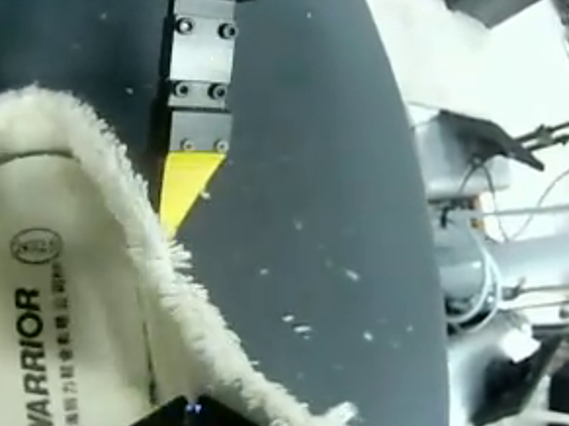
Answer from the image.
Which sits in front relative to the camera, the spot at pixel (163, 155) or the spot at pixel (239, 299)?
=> the spot at pixel (163, 155)
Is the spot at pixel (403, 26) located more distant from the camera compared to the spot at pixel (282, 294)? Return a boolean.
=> true
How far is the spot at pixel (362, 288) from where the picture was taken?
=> 8.1 inches
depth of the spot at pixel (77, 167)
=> 4.8 inches
